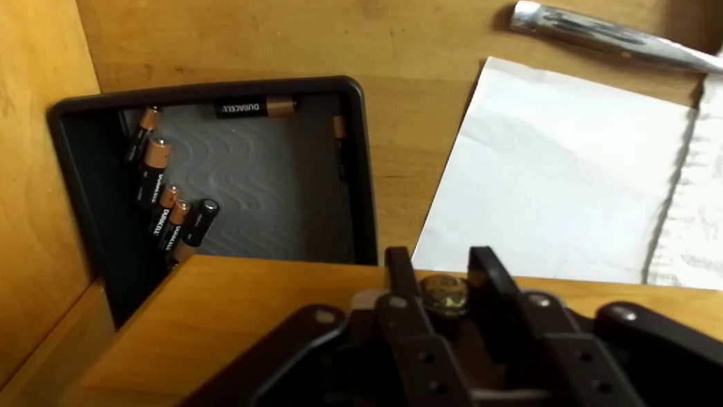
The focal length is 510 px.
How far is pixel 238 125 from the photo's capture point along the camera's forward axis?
31.2 cm

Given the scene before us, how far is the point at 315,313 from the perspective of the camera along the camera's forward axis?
120 millimetres

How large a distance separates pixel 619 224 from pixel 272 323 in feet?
0.87

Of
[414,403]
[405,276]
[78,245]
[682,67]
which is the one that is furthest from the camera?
[78,245]

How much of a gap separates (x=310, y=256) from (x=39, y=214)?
0.533 ft

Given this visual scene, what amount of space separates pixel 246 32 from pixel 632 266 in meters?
0.30

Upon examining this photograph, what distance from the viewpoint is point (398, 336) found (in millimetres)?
105

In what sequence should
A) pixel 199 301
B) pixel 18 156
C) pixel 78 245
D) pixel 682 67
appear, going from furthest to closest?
pixel 78 245
pixel 682 67
pixel 18 156
pixel 199 301

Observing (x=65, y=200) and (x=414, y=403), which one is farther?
(x=65, y=200)

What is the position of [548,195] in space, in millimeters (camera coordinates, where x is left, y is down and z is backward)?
(-122, -5, -332)

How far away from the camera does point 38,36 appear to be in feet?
0.87

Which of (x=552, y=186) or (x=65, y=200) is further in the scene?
(x=552, y=186)

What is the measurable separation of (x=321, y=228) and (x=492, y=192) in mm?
115

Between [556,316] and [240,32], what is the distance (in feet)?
0.80

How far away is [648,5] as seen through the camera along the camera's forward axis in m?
0.27

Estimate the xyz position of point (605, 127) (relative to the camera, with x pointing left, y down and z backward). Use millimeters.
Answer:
(-145, -45, -306)

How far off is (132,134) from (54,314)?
0.12 meters

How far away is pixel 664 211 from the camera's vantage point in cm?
33.1

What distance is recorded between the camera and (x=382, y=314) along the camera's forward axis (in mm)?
122

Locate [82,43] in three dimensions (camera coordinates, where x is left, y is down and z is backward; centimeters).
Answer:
(16.4, -9.4, -29.9)

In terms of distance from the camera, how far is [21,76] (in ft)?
0.83

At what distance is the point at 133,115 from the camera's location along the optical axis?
0.31m

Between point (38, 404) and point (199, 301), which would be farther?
point (38, 404)
